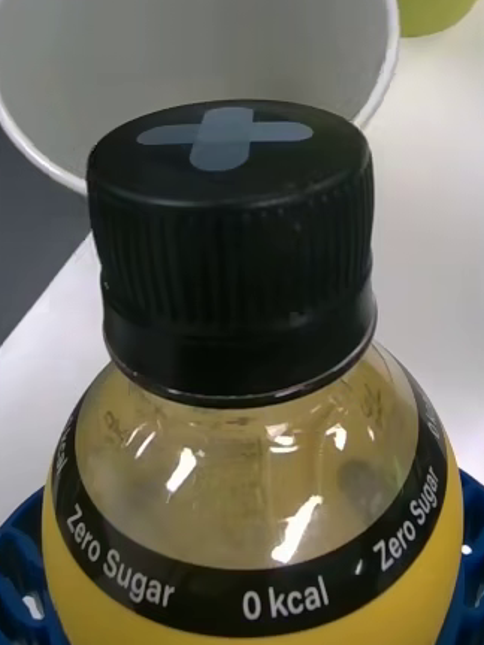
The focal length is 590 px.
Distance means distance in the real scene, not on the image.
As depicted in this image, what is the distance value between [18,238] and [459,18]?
1132 millimetres

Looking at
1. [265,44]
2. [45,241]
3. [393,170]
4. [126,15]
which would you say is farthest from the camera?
[45,241]

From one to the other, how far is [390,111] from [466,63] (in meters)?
0.091

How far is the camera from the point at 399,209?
49.2 cm

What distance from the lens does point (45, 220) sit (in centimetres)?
139.0

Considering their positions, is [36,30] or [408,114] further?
[408,114]

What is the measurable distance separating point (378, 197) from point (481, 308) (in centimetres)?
12.5

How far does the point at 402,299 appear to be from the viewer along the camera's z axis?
0.474 m

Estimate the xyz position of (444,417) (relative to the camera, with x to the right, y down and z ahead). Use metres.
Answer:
(0.155, 0.072, 0.452)

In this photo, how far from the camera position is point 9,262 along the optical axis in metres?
1.372

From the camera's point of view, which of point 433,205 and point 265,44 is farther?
point 433,205

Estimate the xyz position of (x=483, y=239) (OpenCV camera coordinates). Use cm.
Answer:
(20.3, -7.0, 48.2)

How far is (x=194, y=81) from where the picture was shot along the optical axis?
44.5 cm

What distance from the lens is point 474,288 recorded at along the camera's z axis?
1.550 ft

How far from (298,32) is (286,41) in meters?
0.016

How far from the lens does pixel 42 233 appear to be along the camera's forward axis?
1.382 m

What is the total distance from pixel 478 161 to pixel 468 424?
0.227m

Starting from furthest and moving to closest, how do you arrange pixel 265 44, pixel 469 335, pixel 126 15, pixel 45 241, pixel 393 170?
pixel 45 241
pixel 393 170
pixel 469 335
pixel 265 44
pixel 126 15

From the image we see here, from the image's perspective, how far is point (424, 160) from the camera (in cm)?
50.0

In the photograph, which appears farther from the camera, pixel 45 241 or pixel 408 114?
pixel 45 241

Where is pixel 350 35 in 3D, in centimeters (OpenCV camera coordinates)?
(6.2, -16.6, 32.2)

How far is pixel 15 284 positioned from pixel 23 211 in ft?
0.603

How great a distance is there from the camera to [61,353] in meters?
0.473
